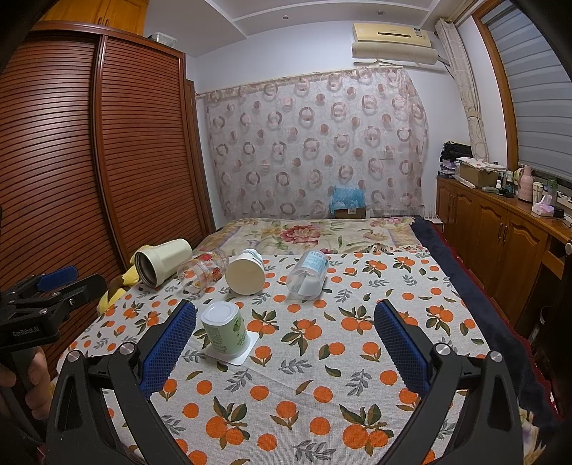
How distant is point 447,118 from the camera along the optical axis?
1533 millimetres

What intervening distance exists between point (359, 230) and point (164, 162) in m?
1.257

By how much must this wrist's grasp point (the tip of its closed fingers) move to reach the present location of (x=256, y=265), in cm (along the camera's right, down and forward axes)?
(-4.8, 0.6, 24.2)

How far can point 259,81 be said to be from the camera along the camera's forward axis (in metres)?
1.861

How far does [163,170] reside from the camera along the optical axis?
3.593 ft

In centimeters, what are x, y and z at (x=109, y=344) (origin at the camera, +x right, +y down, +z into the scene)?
(-30.4, 18.1, 26.0)

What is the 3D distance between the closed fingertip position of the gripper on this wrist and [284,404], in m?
0.145

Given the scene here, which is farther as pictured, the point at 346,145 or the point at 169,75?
the point at 346,145

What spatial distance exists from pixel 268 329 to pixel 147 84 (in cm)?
137.8

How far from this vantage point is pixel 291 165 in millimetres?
2150

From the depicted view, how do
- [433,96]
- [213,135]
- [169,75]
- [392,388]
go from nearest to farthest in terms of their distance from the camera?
[392,388] → [169,75] → [433,96] → [213,135]

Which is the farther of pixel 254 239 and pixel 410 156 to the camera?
pixel 410 156

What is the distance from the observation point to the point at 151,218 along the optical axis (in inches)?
40.20

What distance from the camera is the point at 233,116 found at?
2.053 metres

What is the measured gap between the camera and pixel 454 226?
155.3cm

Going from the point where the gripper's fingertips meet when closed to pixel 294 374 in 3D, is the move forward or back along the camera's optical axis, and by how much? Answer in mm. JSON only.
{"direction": "forward", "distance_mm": 92}

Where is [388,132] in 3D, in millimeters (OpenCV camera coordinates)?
(1007, -1046, 1778)

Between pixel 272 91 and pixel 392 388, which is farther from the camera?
pixel 272 91

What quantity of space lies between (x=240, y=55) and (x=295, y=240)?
2.209 metres

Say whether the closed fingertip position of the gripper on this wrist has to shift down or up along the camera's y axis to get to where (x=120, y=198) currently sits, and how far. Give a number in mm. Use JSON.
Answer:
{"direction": "up", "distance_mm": 236}

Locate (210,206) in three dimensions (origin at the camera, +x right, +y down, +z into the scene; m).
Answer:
(-0.851, -0.395, 2.419)

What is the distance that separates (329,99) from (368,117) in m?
0.417

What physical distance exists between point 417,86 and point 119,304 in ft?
8.725

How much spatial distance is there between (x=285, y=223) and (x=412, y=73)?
204.0cm

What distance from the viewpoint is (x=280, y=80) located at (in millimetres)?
1819

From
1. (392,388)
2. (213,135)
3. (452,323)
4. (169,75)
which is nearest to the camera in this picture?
(392,388)

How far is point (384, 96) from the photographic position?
1.643 m
